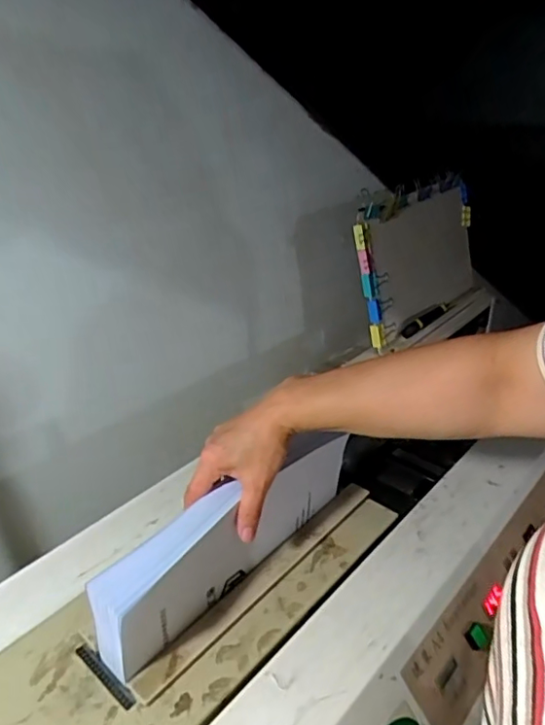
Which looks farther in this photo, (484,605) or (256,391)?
(256,391)

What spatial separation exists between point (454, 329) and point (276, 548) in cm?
69.6

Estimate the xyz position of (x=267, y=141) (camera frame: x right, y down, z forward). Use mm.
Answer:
(-10, -420, 1051)

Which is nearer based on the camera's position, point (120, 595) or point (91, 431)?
point (120, 595)

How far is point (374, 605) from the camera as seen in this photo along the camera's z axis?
532 mm

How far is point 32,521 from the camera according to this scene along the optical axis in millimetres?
936

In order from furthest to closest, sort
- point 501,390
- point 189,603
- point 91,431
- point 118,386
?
point 118,386
point 91,431
point 189,603
point 501,390

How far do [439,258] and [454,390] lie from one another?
74.5 cm

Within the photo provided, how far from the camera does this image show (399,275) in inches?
40.18

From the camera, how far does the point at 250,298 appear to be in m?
1.248

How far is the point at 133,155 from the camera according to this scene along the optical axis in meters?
0.986

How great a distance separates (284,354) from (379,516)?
2.274 feet

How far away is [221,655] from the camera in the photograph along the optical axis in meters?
0.491

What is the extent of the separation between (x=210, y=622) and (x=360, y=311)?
985mm

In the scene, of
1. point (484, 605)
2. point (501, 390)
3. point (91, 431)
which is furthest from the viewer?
point (91, 431)

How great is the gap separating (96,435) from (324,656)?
642 millimetres

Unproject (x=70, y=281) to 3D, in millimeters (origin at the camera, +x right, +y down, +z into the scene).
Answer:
(-366, -147, 1004)

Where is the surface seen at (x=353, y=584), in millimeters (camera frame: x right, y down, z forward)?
(81, 222, 554)

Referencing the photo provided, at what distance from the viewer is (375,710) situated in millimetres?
463

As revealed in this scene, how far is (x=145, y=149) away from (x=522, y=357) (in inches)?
32.00

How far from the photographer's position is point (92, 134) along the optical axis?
0.899 metres

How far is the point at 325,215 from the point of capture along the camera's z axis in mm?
1252

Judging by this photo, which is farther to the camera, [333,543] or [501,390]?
[333,543]
